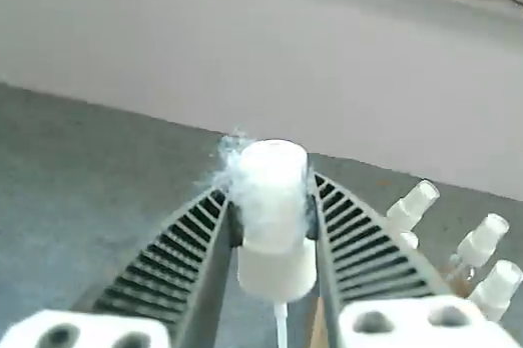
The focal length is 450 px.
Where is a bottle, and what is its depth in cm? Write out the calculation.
Pixel: (478, 246)
Edges: (459, 244), (487, 261)
Apparent size = sqrt((487 - 459)^2 + (261 - 244)^2) = 33 px
True size ≈ 2.5 cm
Distance from the camera = focal length * true size / apparent size = 450 * 2.5 / 33 = 34.1 cm
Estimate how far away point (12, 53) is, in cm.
55.7
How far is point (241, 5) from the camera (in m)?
0.50
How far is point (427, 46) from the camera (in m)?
0.51
